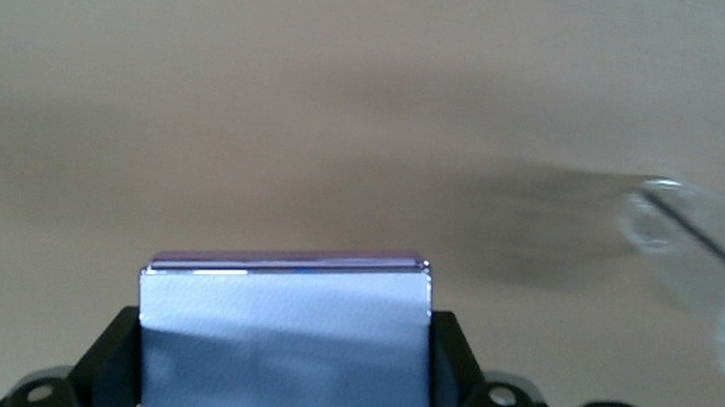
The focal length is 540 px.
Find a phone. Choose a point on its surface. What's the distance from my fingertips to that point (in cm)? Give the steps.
Where the fingertips would meet: pixel (293, 329), depth: about 16.4 cm
Phone: pixel (284, 357), depth: about 13.5 cm
Forward = object depth - fingertip depth = 13.5 - 16.4 = -2.9 cm
Right of the fingertips: about 0.0 cm
Down from the fingertips: about -0.3 cm
Total distance = sqrt(forward^2 + right^2 + down^2) = sqrt((-2.9)^2 + 0.0^2 + (-0.3)^2) = 2.9 cm
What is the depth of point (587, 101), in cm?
39.4
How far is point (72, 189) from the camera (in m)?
0.40
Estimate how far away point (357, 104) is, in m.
0.39
